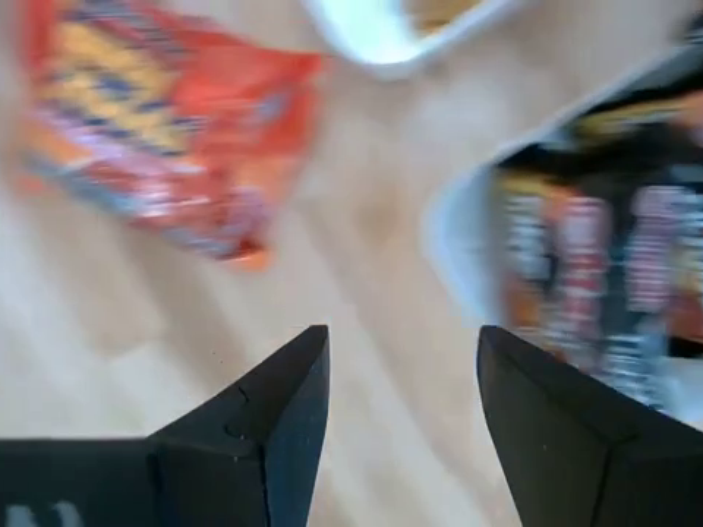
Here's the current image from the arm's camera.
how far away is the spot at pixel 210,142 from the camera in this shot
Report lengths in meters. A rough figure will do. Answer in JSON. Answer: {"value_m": 0.22}
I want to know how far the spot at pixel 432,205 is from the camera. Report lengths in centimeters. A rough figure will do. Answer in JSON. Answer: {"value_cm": 27}
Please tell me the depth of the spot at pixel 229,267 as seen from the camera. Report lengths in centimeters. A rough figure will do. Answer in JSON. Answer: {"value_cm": 28}
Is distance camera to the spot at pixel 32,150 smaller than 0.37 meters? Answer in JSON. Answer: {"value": true}
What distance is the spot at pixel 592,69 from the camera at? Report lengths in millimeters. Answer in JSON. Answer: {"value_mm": 246}
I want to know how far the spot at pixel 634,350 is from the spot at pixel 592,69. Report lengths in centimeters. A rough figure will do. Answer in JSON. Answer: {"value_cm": 16}
